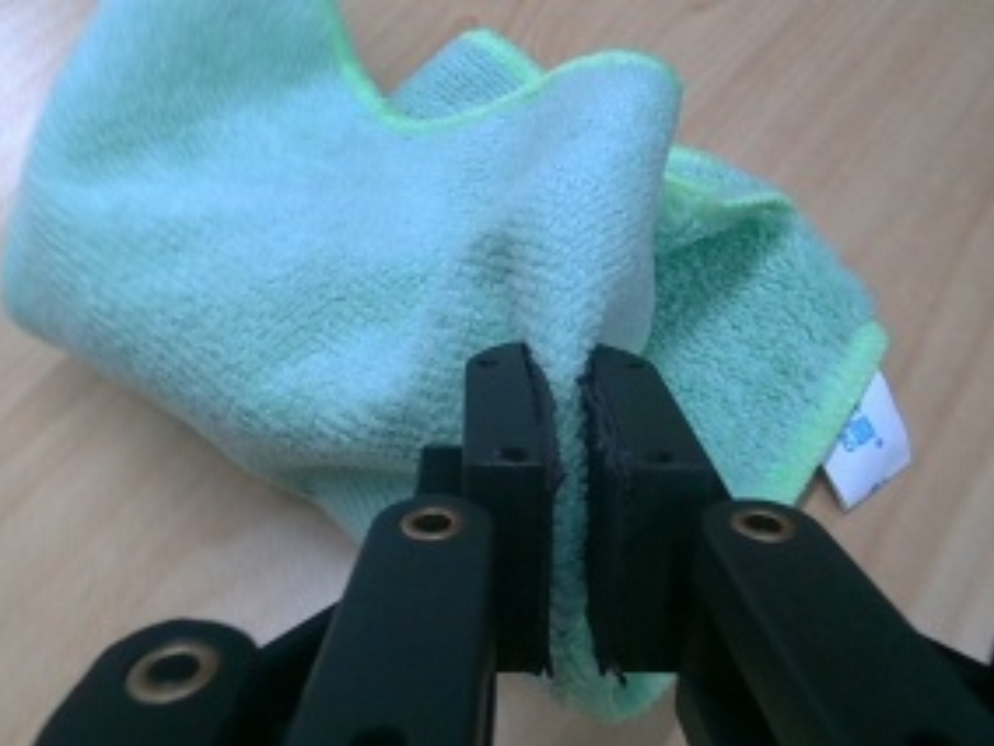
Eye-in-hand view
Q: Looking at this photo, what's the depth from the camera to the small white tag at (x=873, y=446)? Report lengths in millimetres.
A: ~163mm
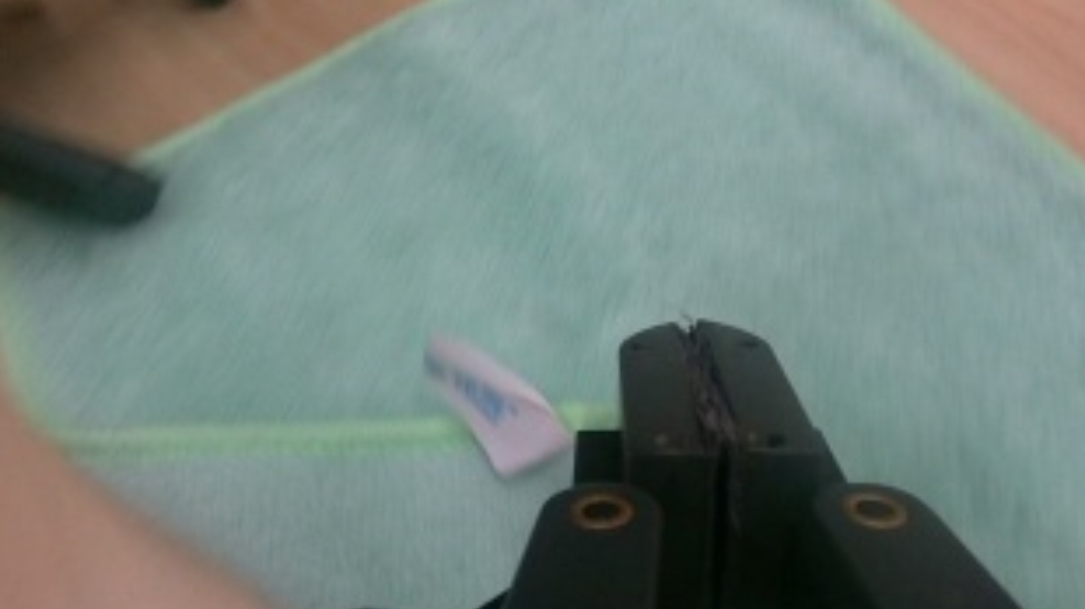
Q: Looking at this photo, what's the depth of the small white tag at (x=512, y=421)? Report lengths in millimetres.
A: ~171mm
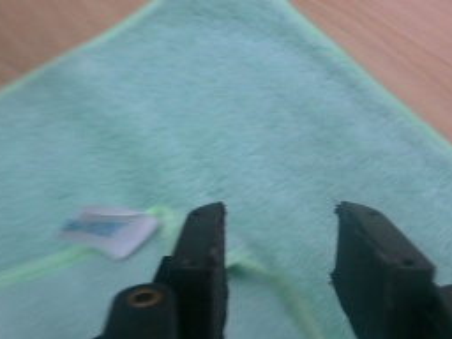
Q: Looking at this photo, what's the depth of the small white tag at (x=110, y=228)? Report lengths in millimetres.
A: ~161mm
